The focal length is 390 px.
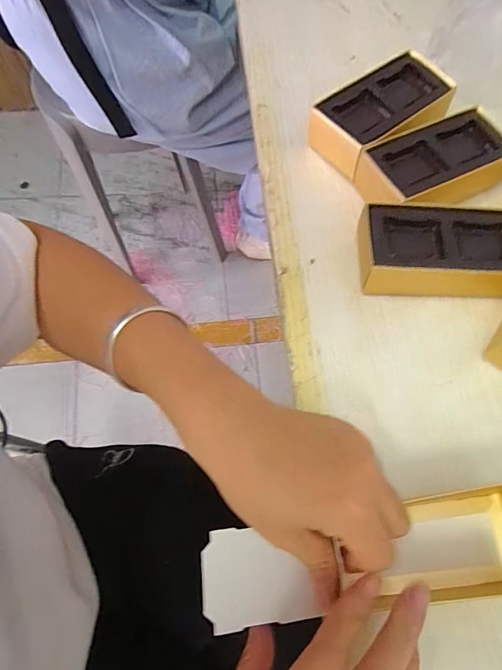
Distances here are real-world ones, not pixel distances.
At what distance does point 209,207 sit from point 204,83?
54.8cm

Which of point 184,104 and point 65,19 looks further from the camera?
point 184,104

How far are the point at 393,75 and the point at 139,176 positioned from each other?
116.2cm

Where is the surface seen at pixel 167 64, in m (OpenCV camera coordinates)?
(-0.108, -0.388, 0.696)

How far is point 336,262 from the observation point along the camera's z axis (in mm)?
298

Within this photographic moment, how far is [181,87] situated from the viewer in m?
0.718

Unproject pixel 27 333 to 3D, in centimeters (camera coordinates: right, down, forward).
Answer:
(-13.7, 0.6, 28.0)

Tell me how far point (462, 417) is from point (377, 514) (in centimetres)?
11.5

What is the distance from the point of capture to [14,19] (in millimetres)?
710

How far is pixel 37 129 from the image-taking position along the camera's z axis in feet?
4.797

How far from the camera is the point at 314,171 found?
341 mm

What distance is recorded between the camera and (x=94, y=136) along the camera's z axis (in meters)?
0.827

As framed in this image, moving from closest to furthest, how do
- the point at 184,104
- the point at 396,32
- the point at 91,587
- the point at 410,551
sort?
the point at 410,551, the point at 91,587, the point at 396,32, the point at 184,104

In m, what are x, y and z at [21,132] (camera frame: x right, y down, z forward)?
(-0.684, -0.593, 1.489)

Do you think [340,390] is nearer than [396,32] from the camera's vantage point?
Yes

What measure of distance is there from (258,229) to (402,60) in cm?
76.9

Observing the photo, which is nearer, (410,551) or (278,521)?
(278,521)

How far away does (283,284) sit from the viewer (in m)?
0.293

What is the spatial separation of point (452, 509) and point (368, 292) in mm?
158

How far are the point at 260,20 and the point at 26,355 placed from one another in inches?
35.80

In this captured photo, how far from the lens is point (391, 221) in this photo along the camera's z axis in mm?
278

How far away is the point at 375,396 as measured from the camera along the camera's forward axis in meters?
0.247

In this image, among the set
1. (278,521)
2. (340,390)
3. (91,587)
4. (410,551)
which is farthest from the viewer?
(91,587)
